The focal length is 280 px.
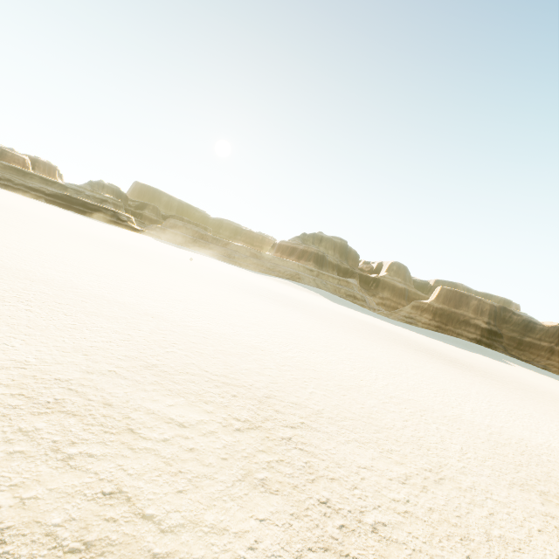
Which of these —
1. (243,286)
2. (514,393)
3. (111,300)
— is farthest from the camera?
(243,286)

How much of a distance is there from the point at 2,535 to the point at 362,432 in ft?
18.4

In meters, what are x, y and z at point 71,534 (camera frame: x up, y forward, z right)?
(-2.15, 2.35, -1.75)

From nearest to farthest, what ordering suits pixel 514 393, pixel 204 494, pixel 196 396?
1. pixel 204 494
2. pixel 196 396
3. pixel 514 393

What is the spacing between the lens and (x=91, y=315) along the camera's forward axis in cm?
739

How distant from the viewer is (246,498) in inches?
130

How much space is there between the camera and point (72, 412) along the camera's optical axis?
3.73 meters

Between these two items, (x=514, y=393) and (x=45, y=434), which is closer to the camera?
(x=45, y=434)

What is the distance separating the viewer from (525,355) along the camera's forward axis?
7531cm

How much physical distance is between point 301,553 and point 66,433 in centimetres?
299

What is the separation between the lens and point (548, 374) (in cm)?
5884

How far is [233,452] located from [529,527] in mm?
5062

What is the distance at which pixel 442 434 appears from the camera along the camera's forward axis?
7.37 metres

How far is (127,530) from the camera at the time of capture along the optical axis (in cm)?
253

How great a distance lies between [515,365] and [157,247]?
78.1 meters

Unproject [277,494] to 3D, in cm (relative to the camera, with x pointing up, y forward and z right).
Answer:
(-271, 351, -3)

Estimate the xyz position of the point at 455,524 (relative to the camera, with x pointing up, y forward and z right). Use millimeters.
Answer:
(-3568, 4070, 2563)

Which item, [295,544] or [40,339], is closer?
[295,544]

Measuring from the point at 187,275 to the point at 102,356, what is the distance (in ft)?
61.8

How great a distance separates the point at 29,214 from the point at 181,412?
126 ft

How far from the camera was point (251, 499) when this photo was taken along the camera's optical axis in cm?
332

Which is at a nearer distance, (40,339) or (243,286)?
(40,339)

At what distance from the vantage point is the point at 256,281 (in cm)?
4962
